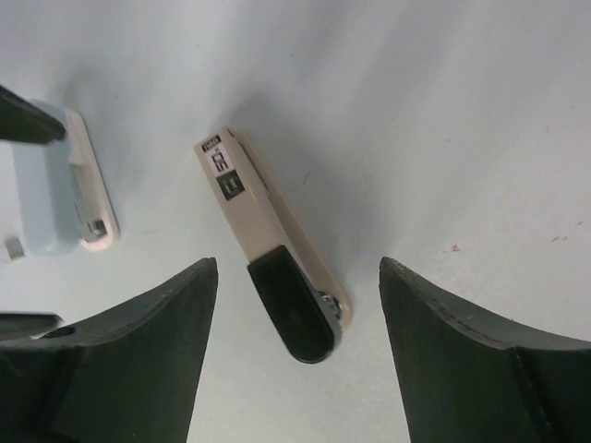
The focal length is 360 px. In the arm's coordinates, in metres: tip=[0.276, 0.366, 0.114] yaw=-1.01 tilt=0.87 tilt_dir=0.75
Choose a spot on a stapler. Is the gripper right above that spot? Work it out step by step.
Stapler: pixel (307, 302)
Going straight down, the gripper lands at: (326, 244)
Gap right in the image: about -0.002 m
Gap up in the image: about -0.024 m
Image right, in the arm's axes = (cos(yaw), sin(yaw)) = (cos(-1.01), sin(-1.01)) = (0.532, -0.847)
Image up, in the arm's axes = (-sin(yaw), cos(yaw)) = (0.847, 0.532)
Move = gap right * image right + gap up * image up = -0.002 * (0.532, -0.847) + (-0.024) * (0.847, 0.532) = (-0.021, -0.011) m
Goal = tip + move = (0.276, 0.366) + (-0.021, -0.011) = (0.255, 0.355) m
Distance to move = sqrt((-0.021)^2 + (-0.011)^2) = 0.024 m
Lined up (within 0.02 m)? 0.024 >= 0.02, so no
